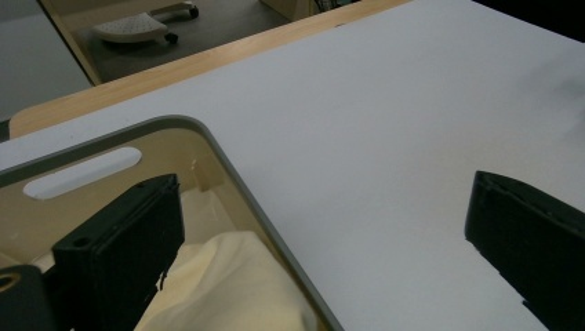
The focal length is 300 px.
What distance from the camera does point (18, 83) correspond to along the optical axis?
115.9cm

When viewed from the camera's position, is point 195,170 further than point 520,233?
Yes

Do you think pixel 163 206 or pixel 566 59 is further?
pixel 566 59

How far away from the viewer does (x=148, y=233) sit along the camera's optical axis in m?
0.07

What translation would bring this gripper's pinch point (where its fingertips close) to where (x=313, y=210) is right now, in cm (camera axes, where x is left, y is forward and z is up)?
(-1.1, 17.9, -3.6)

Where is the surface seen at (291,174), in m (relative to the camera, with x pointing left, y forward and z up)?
(0.001, 0.321, -0.009)

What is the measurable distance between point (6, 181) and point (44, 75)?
131.2cm

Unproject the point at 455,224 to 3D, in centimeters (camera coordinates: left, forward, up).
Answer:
(-15.3, 27.9, -5.5)

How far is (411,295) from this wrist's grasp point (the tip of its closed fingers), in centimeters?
18.1

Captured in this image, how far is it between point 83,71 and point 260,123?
1.31 metres

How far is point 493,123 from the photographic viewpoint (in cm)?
36.6

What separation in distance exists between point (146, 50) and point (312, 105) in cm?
165.7

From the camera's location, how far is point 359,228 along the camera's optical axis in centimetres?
27.9

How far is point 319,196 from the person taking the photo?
0.30 meters

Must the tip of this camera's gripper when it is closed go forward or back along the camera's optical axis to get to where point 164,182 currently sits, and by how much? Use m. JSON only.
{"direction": "back", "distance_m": 0.031}

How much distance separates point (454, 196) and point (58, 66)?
1.49 meters

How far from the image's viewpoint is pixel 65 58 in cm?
119.6

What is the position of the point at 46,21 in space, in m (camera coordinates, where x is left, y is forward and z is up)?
(0.905, 1.092, 0.530)

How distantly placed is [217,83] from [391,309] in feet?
1.16

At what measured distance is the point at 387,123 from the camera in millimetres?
370

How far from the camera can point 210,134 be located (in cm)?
23.2

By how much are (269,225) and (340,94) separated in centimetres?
26.9

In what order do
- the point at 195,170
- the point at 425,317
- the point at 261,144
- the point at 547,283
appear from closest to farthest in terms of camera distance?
the point at 547,283, the point at 425,317, the point at 195,170, the point at 261,144

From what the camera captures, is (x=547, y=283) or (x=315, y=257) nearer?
(x=547, y=283)

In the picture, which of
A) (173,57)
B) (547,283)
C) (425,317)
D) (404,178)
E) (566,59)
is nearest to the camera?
(547,283)

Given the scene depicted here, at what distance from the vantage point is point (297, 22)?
58.3cm

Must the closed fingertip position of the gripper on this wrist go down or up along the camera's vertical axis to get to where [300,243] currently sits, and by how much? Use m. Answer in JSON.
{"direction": "down", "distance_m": 0.063}
